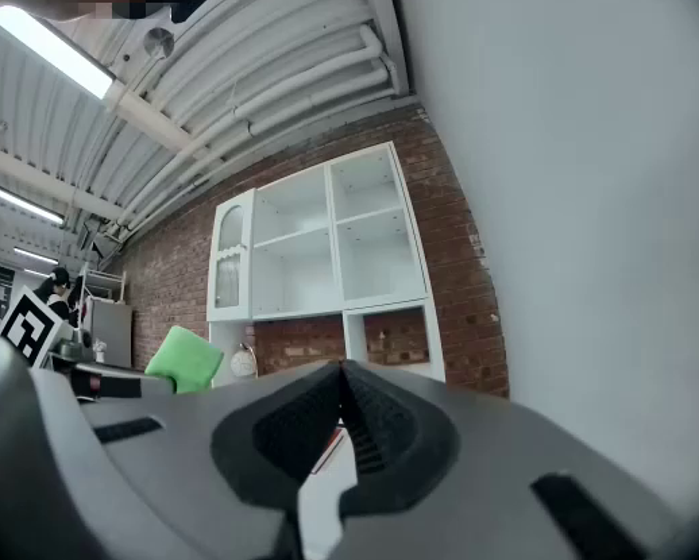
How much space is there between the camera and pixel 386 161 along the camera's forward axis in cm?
84.2

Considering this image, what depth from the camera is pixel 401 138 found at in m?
1.10

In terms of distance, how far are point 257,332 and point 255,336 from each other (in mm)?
29

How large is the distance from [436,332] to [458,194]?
747mm

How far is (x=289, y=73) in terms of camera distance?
103.6cm

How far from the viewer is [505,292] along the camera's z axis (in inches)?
27.93

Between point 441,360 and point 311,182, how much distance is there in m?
0.95

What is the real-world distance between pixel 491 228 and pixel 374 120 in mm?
1116

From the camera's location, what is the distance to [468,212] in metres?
0.90

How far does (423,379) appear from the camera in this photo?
87 mm

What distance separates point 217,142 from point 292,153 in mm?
673

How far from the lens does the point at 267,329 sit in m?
1.17

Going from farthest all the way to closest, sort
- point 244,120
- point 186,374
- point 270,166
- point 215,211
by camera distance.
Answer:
1. point 215,211
2. point 270,166
3. point 244,120
4. point 186,374

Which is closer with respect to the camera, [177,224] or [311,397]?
[311,397]

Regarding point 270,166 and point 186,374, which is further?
point 270,166

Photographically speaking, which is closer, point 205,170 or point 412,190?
point 412,190

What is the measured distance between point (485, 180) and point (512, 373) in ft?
2.59

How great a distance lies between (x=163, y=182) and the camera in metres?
1.59

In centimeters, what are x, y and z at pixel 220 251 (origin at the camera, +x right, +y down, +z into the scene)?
(-67.7, -13.9, 95.2)

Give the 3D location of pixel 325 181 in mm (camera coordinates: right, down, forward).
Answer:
(-102, -430, 824)

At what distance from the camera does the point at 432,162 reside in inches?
39.71

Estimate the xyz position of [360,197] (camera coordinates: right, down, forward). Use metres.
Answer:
(0.064, -0.441, 1.038)

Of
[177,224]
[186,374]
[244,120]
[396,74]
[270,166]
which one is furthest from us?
[177,224]
